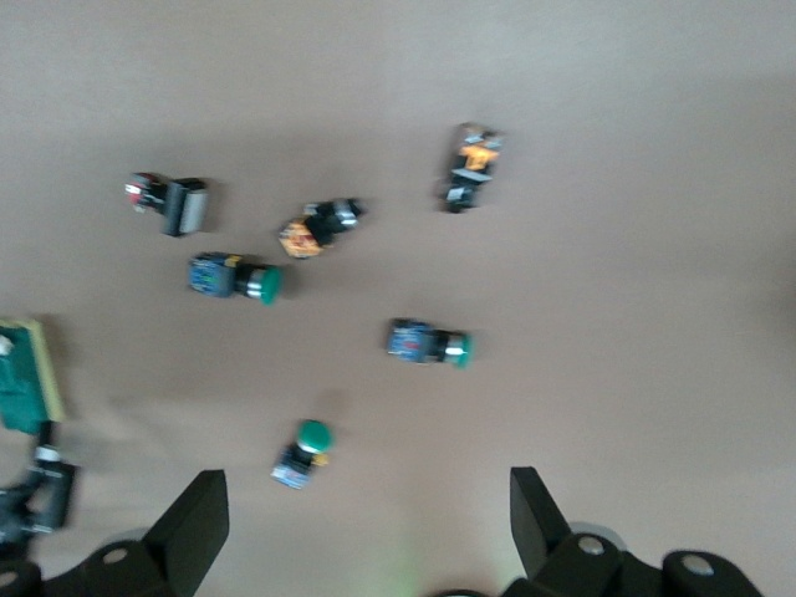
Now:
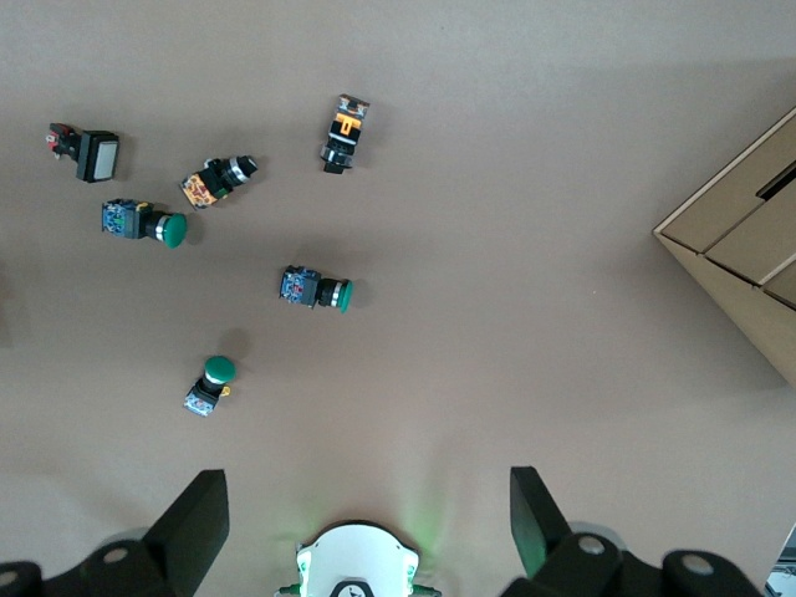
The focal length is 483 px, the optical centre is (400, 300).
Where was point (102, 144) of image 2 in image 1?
[190, 194]
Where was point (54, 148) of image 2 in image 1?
[136, 201]
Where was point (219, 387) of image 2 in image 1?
[312, 455]
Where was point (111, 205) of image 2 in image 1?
[199, 261]
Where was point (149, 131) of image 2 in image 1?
[243, 175]
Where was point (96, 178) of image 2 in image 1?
[182, 231]
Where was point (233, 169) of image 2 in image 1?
[337, 214]
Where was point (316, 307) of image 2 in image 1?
[427, 363]
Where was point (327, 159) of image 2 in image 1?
[446, 198]
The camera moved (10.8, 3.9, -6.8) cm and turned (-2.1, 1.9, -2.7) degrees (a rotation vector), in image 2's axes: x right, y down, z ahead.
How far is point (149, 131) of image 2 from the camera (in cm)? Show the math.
In image 1: (243, 175)
Lens distortion: small
Without the rotation = (243, 175) rotated by (2.1, -1.9, 2.7) degrees = (230, 147)
Parallax in x = 230 - 149 = 81 px
Pixels from centre = 230 - 400 = -170 px
Depth = (focal length * move right - pixels from centre * move ahead) / parallax = (483 * 10.8 - (-170) * (-6.8)) / 81 = (5216.4 - 1156) / 81 = 4060.4 / 81 = 50.1 cm
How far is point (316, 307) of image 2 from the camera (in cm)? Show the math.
In image 1: (427, 363)
Lens distortion: small
Without the rotation = (427, 363) rotated by (2.1, -1.9, 2.7) degrees = (408, 346)
Parallax in x = 408 - 316 = 92 px
Pixels from centre = 408 - 400 = 8 px
Depth = (focal length * move right - pixels from centre * move ahead) / parallax = (483 * 10.8 - 8 * (-6.8)) / 92 = (5216.4 - (-54.4)) / 92 = 5270.8 / 92 = 57.3 cm
